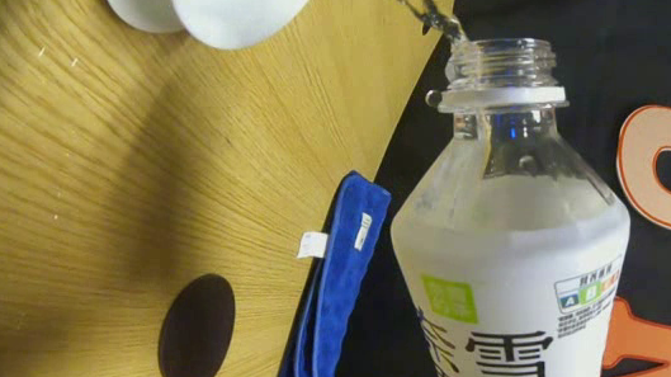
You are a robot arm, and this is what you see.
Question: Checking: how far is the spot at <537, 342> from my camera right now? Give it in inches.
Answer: 2.8 in

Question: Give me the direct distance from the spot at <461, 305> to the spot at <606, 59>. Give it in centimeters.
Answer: 64.5 cm

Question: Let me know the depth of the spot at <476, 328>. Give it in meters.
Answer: 0.075 m

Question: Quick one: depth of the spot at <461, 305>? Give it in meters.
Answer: 0.075 m

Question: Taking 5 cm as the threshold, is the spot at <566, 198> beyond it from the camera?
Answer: yep

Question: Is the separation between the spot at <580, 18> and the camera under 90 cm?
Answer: yep

